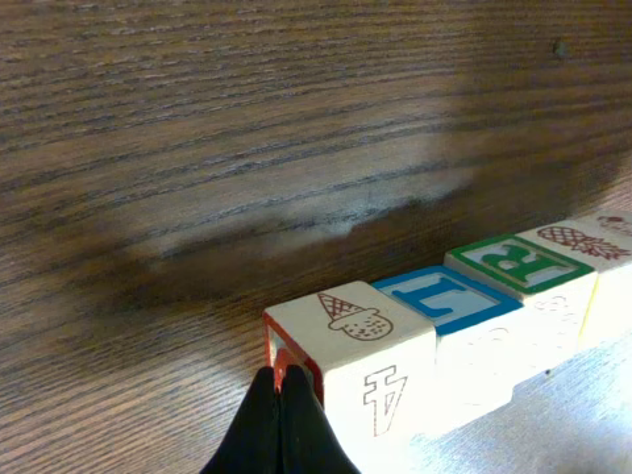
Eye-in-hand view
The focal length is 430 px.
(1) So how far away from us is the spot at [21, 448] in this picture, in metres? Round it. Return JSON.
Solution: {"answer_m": 0.08}
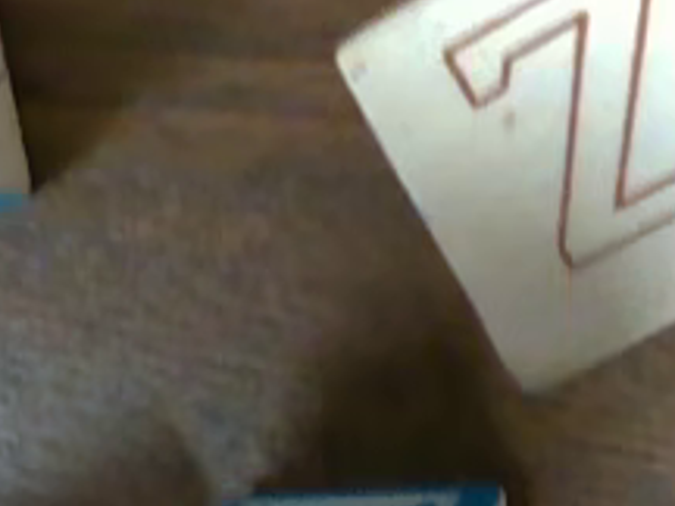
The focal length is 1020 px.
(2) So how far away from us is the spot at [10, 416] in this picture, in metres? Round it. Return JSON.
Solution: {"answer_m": 0.12}
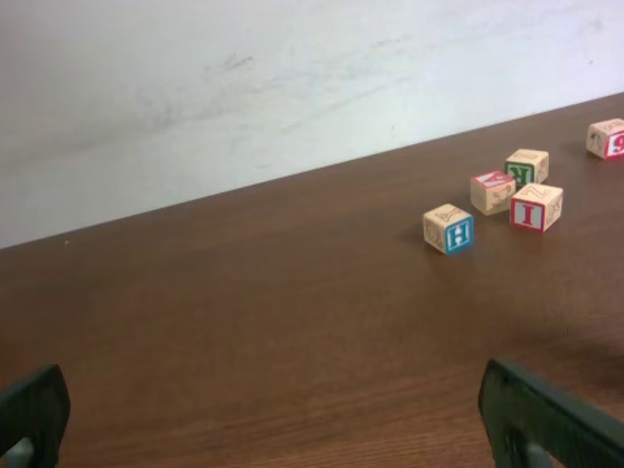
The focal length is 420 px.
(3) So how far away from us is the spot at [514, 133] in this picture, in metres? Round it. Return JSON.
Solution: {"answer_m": 0.58}
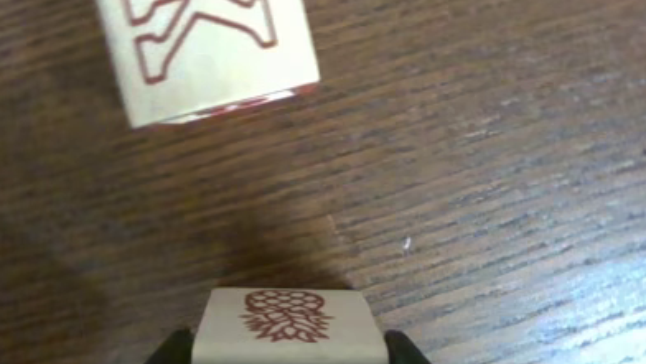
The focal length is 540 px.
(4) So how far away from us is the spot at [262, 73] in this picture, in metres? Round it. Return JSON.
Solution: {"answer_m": 0.08}
